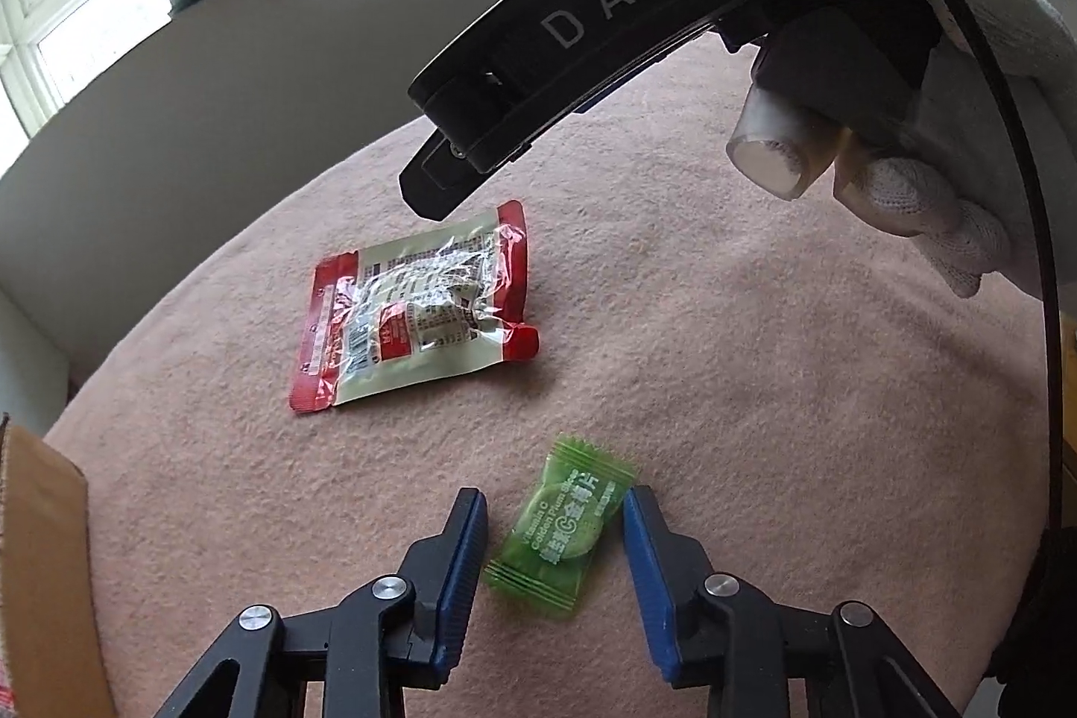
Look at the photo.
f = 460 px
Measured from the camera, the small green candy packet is 112 millimeters away.
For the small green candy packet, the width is 22 millimeters.
